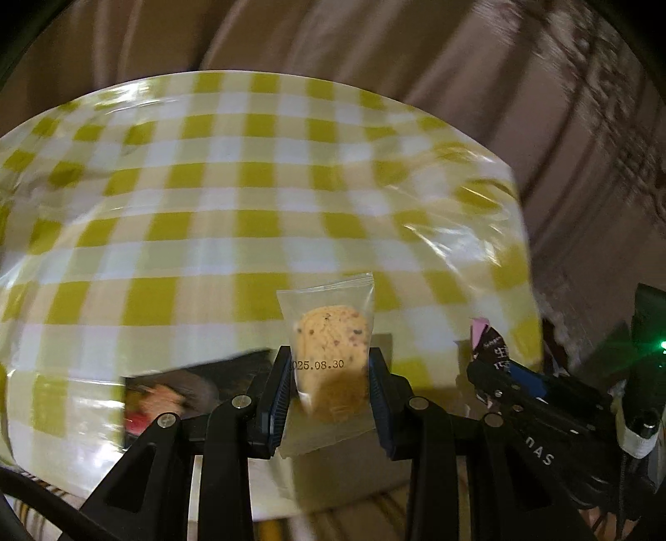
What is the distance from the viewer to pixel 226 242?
264mm

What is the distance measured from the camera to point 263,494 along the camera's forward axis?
12.6 cm

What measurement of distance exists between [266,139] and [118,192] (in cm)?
25.4

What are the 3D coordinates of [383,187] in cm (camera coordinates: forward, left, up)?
(39.0, -8.9, 16.3)

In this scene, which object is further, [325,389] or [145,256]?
[145,256]

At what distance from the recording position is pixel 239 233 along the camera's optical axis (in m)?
0.278

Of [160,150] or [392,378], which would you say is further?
[160,150]

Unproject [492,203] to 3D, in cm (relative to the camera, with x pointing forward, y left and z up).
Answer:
(29.6, -23.2, 11.9)

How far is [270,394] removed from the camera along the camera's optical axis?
81mm

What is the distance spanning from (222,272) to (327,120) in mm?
353

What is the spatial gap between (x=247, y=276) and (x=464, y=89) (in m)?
0.634

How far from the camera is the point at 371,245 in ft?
1.052

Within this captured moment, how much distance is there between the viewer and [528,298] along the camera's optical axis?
0.277 m

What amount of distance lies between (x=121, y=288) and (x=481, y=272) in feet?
1.416

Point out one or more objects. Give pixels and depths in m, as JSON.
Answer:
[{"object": "cookie", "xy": [331, 346], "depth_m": 0.111}]

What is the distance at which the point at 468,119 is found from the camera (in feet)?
1.552

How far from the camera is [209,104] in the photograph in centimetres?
33.6

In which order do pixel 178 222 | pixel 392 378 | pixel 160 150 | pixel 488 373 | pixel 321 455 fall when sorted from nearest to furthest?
1. pixel 392 378
2. pixel 488 373
3. pixel 321 455
4. pixel 178 222
5. pixel 160 150
